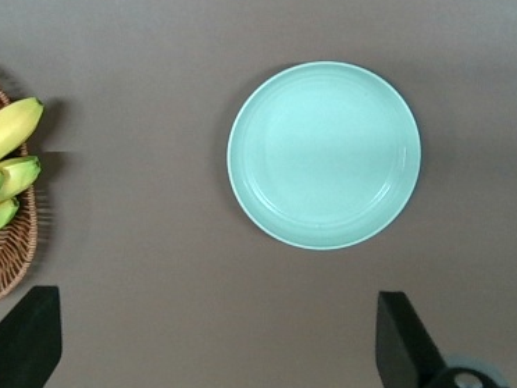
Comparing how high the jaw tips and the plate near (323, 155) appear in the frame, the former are lower.
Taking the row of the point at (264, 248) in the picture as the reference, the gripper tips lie below it.
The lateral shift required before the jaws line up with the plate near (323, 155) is 84 millimetres to the right.
